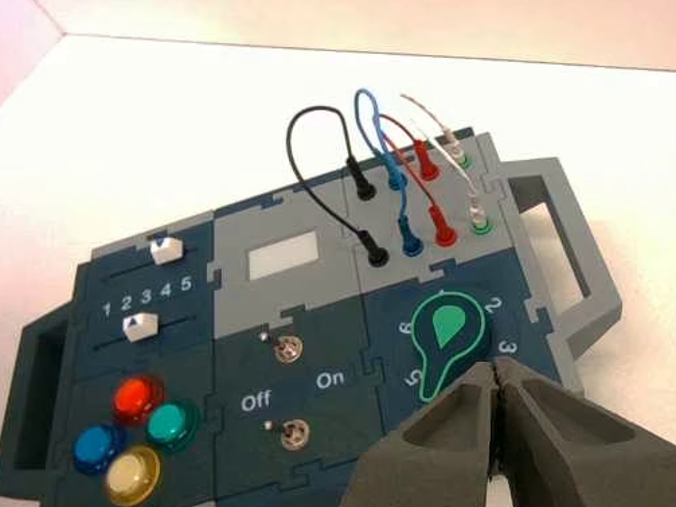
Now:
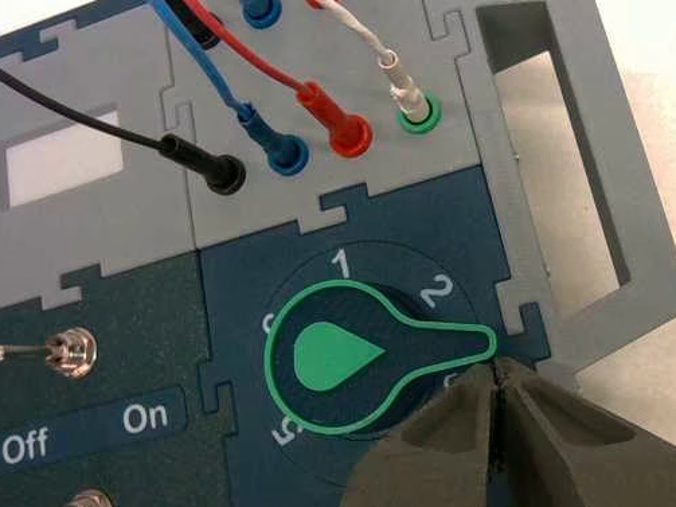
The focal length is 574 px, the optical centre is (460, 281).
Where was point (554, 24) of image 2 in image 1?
[547, 186]
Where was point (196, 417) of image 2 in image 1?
[360, 377]
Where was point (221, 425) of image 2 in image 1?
[375, 379]
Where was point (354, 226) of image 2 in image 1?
[448, 279]
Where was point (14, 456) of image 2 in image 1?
[249, 407]
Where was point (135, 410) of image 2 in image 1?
[324, 376]
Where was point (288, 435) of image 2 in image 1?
[414, 380]
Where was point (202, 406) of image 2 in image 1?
[363, 371]
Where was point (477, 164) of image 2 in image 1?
[511, 247]
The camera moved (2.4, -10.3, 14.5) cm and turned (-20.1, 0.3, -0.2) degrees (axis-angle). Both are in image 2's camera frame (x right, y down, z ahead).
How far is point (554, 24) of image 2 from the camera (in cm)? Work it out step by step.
Same point in image 1: (547, 186)
Lens distortion: small
Corrected for the turn = (547, 186) rotated by (20.1, -0.3, 0.2) degrees = (556, -43)
Shift in y = -43 - 24 = -67 px
Pixels from centre = -43 - 281 = -324 px
Depth = (focal length * move down - pixels from centre * move ahead) / shift = (574 * (-10.3) - (-324) * 14.5) / (-67) = (-5912.2 - (-4698)) / (-67) = -1214.2 / (-67) = 18.1 cm
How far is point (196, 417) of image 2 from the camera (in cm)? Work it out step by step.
Same point in image 1: (360, 377)
Lens distortion: small
Corrected for the turn = (360, 377) rotated by (20.1, -0.3, 0.2) degrees = (357, 173)
Shift in y = 173 - 417 = -244 px
Pixels from centre = 173 - 281 = -108 px
Depth = (focal length * move down - pixels from centre * move ahead) / shift = (574 * (-10.3) - (-108) * 14.5) / (-244) = (-5912.2 - (-1566)) / (-244) = -4346.2 / (-244) = 17.8 cm
